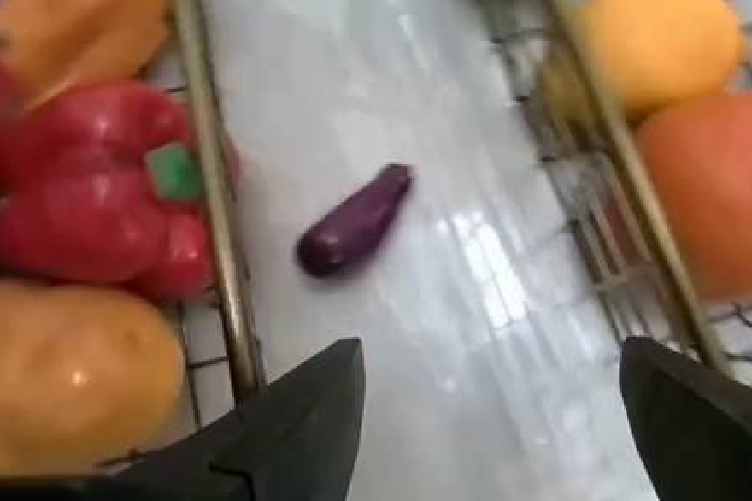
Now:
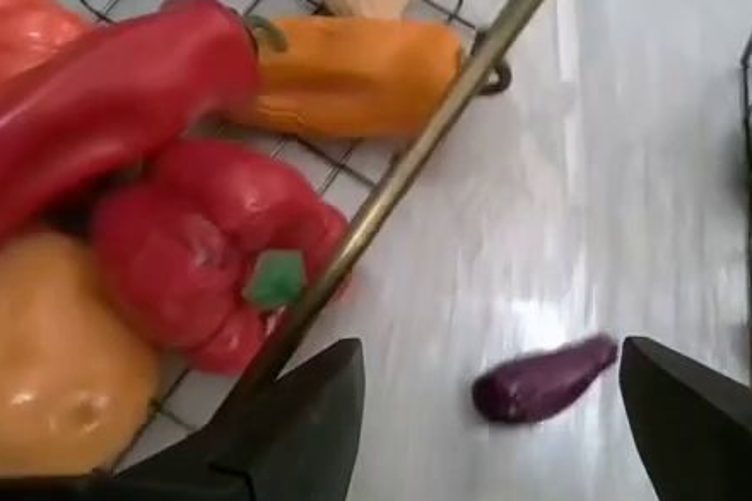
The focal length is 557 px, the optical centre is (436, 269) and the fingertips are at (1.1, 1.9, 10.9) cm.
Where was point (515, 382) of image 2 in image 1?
[331, 232]
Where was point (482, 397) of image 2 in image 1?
[311, 260]
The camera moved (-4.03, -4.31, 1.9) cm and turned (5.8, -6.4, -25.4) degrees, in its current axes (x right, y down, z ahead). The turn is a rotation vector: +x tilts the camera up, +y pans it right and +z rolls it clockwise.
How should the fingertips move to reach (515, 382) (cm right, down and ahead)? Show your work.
Same point in image 1: (331, 232)
Lens distortion: small
With the camera's turn undone = (331, 232) rotated by (-5.8, 6.4, 25.4) degrees = (406, 260)
Parallax in y = 260 - 382 = -122 px
Pixels from centre = 260 - 269 = -9 px
Depth = (focal length * move down - pixels from centre * move ahead) / parallax = (557 * (-4.31) - (-9) * 1.9) / (-122) = (-2400.67 - (-17.1)) / (-122) = -2383.57 / (-122) = 19.5 cm
Right of the camera = (x - centre x) * depth / focal length = (515 - 436) * 19.5 / 557 = 2.8 cm
Down from the camera = (y - centre y) * depth / focal length = (382 - 269) * 19.5 / 557 = 4.0 cm
From the fingertips = (right, down, depth) - fingertips = (2.8, 4.0, 19.5) - (1.1, 1.9, 10.9) = (1.7, 2.1, 8.6) cm
Is that point where the fingertips would close? no
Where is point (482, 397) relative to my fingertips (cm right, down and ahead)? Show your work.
Same point in image 1: (311, 260)
Lens distortion: small
With the camera's turn undone = (311, 260) rotated by (-5.8, 6.4, 25.4) degrees = (377, 276)
Parallax in y = 276 - 397 = -121 px
Pixels from centre = 276 - 269 = 7 px
Depth = (focal length * move down - pixels from centre * move ahead) / parallax = (557 * (-4.31) - 7 * 1.9) / (-121) = (-2400.67 - 13.3) / (-121) = -2413.97 / (-121) = 20.0 cm
Right of the camera = (x - centre x) * depth / focal length = (482 - 436) * 20.0 / 557 = 1.7 cm
Down from the camera = (y - centre y) * depth / focal length = (397 - 269) * 20.0 / 557 = 4.6 cm
From the fingertips = (right, down, depth) - fingertips = (1.7, 4.6, 20.0) - (1.1, 1.9, 10.9) = (0.6, 2.7, 9.1) cm
Is that point where the fingertips would close? no
